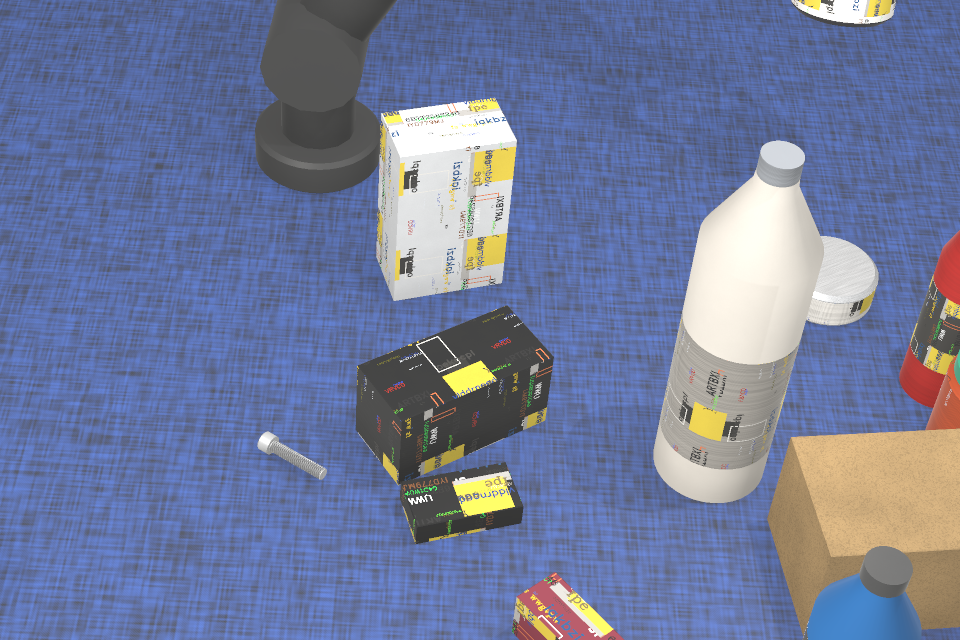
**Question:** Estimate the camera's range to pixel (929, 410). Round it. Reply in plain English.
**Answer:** 1.4 metres.

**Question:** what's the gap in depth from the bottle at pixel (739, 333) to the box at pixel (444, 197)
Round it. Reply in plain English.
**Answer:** 0.2 metres behind.

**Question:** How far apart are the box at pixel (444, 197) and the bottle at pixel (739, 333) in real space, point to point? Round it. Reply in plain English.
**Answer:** 0.3 metres or so.

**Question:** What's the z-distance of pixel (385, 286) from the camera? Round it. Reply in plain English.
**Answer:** That's 1.5 metres.

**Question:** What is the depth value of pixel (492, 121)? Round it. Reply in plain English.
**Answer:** It's roughly 1.4 metres from the lens.

